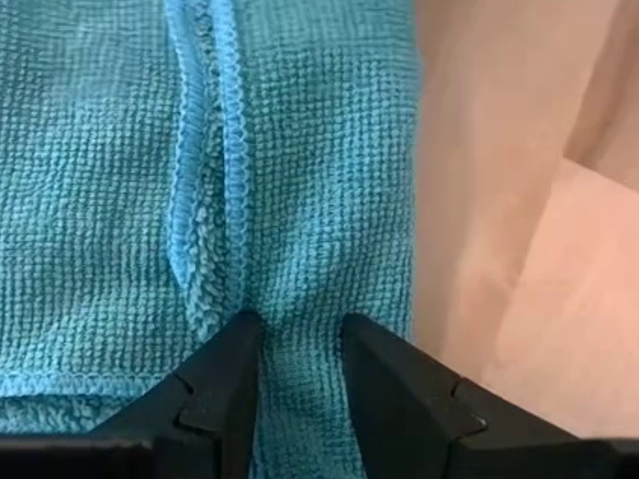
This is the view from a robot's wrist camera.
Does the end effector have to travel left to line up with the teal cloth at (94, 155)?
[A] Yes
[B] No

A

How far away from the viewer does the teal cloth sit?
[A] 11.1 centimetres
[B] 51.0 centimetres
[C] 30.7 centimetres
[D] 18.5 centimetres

A

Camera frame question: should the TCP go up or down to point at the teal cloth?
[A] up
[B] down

A

